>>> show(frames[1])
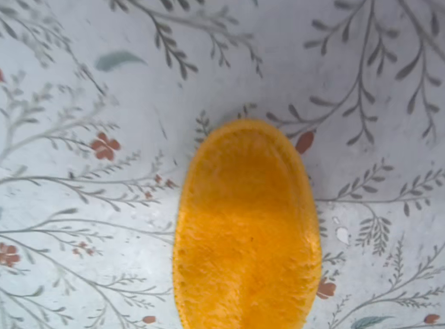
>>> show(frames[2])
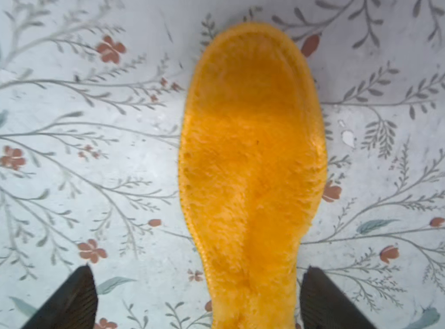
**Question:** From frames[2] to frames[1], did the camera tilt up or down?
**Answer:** up

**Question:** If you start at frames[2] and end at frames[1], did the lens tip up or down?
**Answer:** up

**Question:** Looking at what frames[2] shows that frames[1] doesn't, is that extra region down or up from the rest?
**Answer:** down

